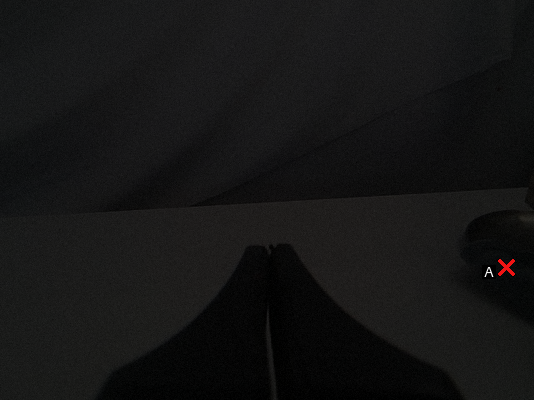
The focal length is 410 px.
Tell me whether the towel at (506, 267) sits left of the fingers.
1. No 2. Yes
1.
